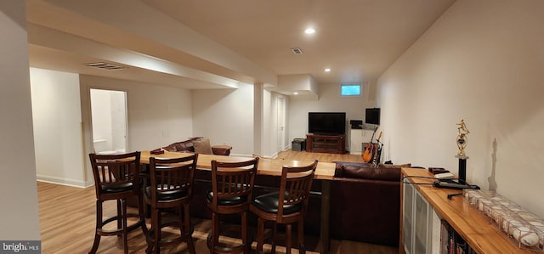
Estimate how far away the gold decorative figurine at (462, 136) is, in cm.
163.6
